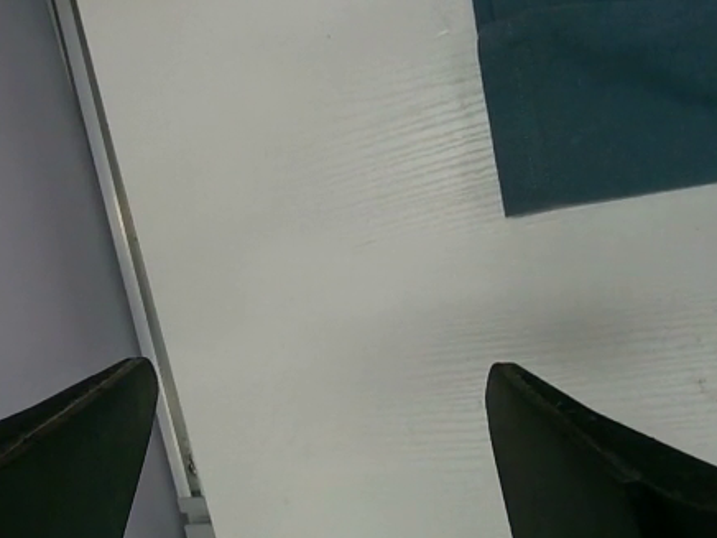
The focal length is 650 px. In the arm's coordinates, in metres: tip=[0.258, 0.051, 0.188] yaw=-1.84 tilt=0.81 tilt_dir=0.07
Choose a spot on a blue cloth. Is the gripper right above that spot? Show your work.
Blue cloth: at (673, 41)
Spot straight below the gripper: (455, 291)
Offset right in the picture ~ 0.090 m
Offset up in the picture ~ 0.108 m
Picture right, in the arm's axes = (cos(yaw), sin(yaw)) = (cos(-1.84), sin(-1.84)) = (-0.266, -0.964)
Picture up, in the arm's axes = (-sin(yaw), cos(yaw)) = (0.964, -0.266)
Move = offset right * picture right + offset up * picture up = 0.090 * (-0.266, -0.964) + 0.108 * (0.964, -0.266) = (0.080, -0.115) m
Target = tip + move = (0.258, 0.051) + (0.080, -0.115) = (0.338, -0.064) m
Distance to move = sqrt(0.080**2 + (-0.115)**2) = 0.140 m
Lined up (within 0.02 m)? 0.140 >= 0.02, so no
